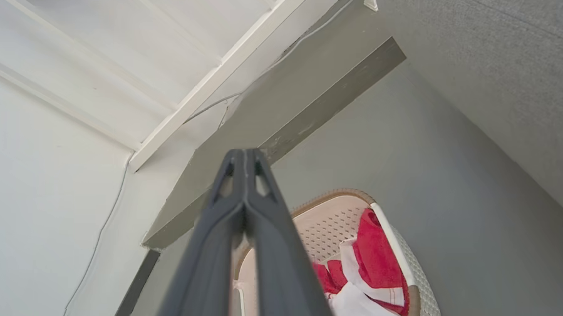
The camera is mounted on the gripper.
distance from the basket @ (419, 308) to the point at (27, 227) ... 0.92 metres.
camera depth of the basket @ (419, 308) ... 0.33 metres.
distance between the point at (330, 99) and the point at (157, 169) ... 0.61 metres.
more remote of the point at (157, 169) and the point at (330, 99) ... The point at (157, 169).
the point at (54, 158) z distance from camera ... 0.77 metres.
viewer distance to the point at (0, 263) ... 0.71 metres.
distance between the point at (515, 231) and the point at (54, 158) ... 0.99 metres.
